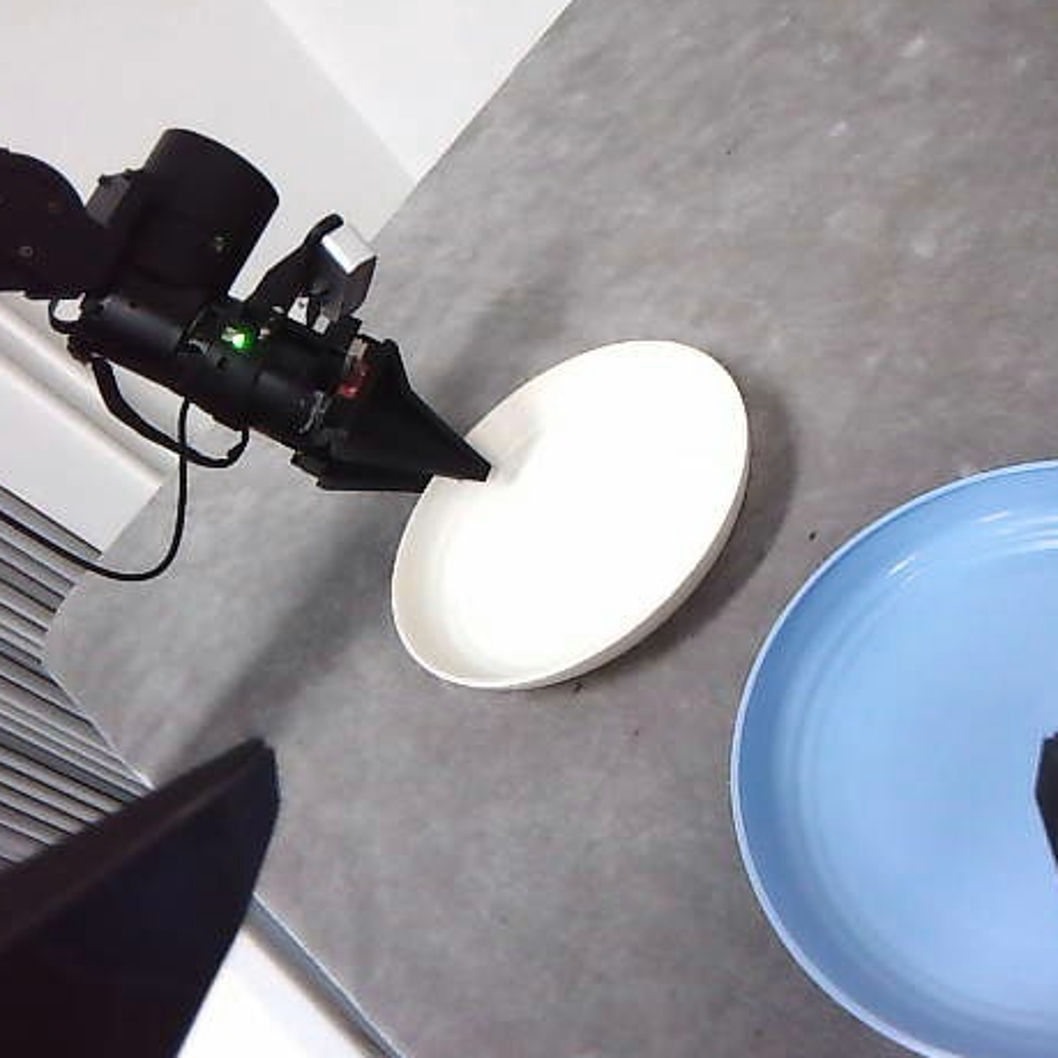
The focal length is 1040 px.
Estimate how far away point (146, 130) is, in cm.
121.6
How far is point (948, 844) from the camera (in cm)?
32.9
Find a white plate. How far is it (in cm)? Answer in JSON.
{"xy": [533, 570], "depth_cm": 50.8}
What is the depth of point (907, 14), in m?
0.625
